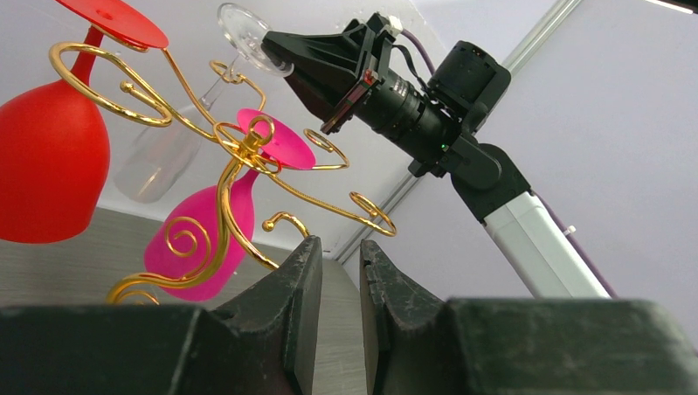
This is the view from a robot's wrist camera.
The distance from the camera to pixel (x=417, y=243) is 95.7 cm.
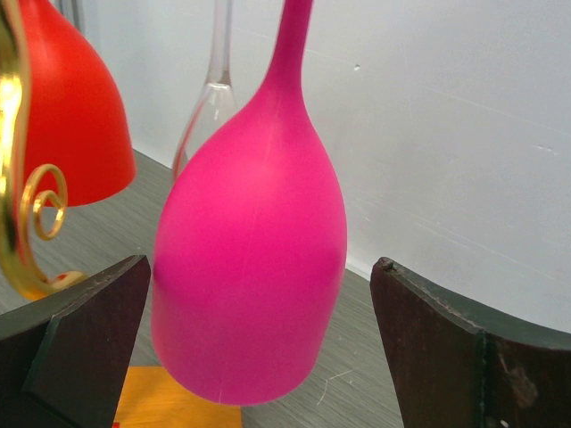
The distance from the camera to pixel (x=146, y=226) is 50.0 cm.
